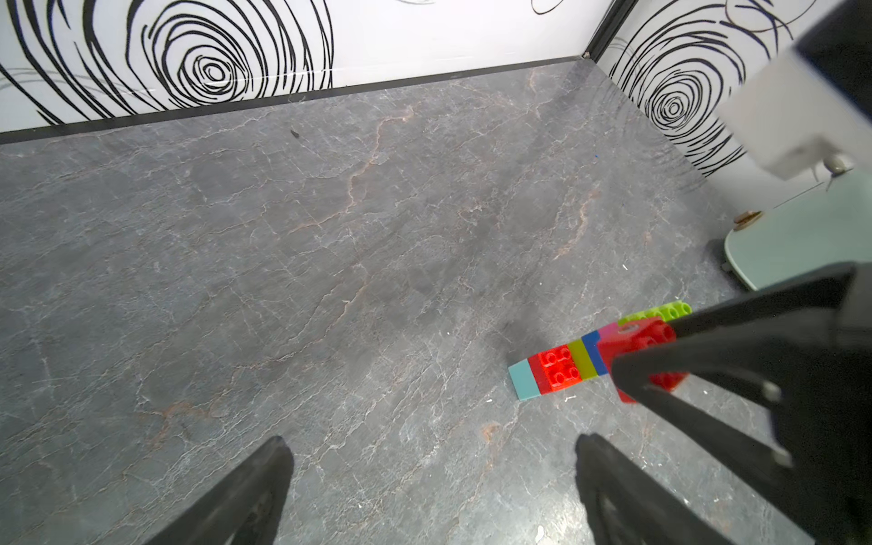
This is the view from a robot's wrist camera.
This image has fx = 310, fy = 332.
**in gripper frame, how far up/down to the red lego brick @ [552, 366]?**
3.8 inches down

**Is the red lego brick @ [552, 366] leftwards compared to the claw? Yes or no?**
no

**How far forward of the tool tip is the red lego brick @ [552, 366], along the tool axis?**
5.4 inches

